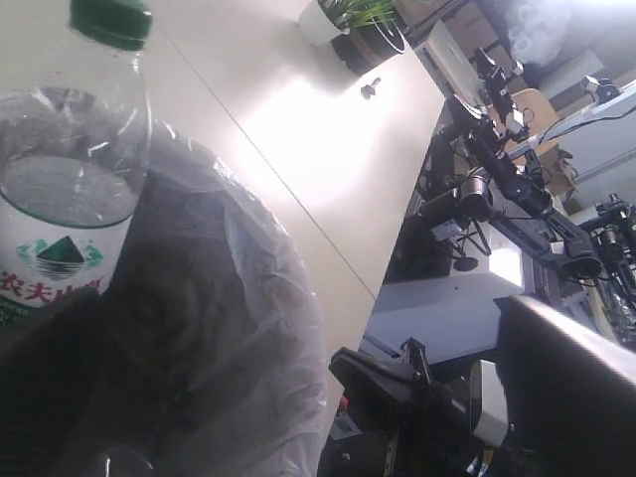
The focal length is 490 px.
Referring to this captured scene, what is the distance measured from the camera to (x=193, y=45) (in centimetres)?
82.6

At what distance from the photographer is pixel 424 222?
1.165 metres

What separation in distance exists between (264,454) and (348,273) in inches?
22.43

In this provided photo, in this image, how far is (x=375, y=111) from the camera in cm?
132.3

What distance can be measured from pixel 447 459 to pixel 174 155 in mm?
354

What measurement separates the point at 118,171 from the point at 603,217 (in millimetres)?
2075

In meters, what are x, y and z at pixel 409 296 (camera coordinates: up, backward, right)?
(-0.230, -1.401, 0.269)

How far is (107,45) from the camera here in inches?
8.89

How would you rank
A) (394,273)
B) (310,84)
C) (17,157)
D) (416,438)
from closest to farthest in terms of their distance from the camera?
(17,157) → (416,438) → (310,84) → (394,273)

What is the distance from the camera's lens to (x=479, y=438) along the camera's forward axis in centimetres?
39.8

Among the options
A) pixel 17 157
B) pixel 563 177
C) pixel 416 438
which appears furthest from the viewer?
pixel 563 177

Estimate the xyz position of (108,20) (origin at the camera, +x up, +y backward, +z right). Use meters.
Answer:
(0.085, -0.214, -0.090)

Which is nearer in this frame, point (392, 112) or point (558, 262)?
point (558, 262)

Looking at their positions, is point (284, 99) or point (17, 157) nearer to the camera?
point (17, 157)

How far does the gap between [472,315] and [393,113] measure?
0.648 meters

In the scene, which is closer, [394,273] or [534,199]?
[534,199]

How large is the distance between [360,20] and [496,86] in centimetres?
56.1

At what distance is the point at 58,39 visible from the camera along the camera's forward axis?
0.617 metres

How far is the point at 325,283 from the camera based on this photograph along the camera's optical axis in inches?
30.97

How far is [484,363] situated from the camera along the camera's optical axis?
442mm

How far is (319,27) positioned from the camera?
1.169 m

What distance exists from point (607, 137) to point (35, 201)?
513.3 cm

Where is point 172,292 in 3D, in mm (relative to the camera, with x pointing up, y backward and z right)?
(-61, -388, -114)
